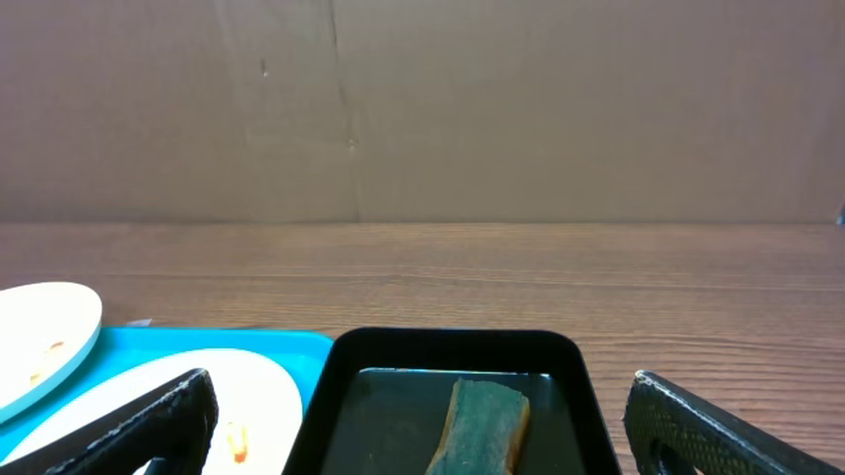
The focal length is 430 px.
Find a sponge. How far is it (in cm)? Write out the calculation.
Pixel: (478, 422)
Opposite edges: (445, 423), (520, 447)
Size in the image = √((520 − 445)² + (447 − 423)²) = 79 px
True size ≈ 4.9 cm
Distance from the camera = focal length × true size / size in the image = 430 × 4.9 / 79 = 26.7 cm
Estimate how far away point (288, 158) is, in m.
0.61
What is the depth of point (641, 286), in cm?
45.2
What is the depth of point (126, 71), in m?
0.58
